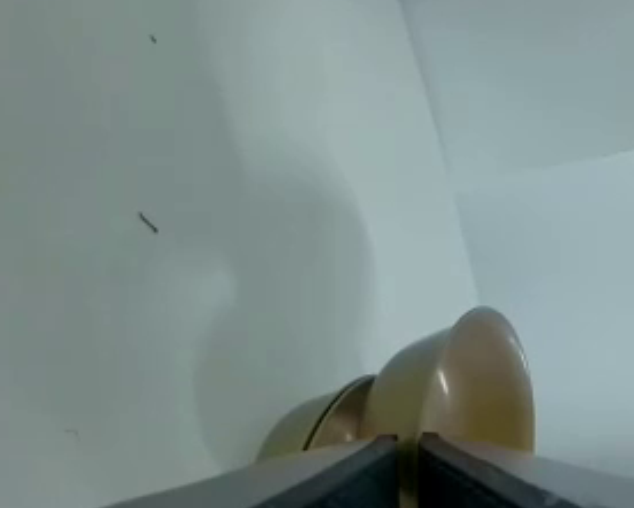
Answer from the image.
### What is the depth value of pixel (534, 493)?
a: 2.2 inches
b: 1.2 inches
a: 2.2 inches

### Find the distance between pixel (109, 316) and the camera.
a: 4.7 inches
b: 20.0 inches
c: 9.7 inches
a: 4.7 inches

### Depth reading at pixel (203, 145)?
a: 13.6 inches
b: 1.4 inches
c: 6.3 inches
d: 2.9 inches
c: 6.3 inches

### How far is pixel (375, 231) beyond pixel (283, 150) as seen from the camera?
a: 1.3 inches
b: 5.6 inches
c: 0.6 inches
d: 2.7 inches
d: 2.7 inches

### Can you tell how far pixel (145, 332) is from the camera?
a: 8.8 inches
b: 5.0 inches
b: 5.0 inches

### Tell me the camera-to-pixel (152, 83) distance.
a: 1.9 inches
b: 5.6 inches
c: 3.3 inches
b: 5.6 inches

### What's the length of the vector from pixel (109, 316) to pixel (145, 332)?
0.6 inches

